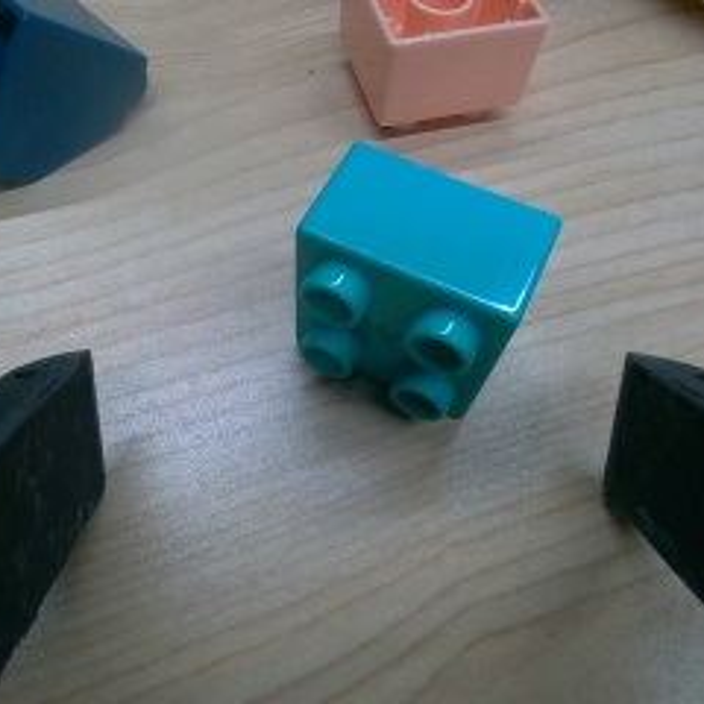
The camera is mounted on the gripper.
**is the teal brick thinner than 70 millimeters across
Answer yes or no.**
yes

